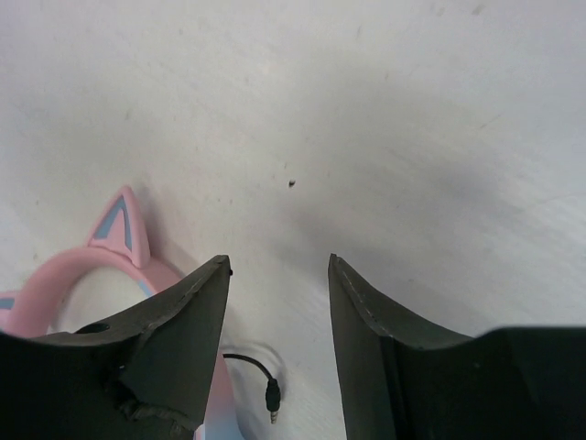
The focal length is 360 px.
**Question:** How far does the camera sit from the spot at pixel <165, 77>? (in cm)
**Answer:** 23 cm

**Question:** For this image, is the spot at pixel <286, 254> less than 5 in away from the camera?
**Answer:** no

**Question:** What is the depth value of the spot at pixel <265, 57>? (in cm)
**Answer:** 20 cm

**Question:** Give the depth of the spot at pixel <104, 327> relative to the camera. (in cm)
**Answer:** 7 cm

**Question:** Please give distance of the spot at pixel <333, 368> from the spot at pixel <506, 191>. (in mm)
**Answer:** 128 mm

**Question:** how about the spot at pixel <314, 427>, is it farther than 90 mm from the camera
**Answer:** yes

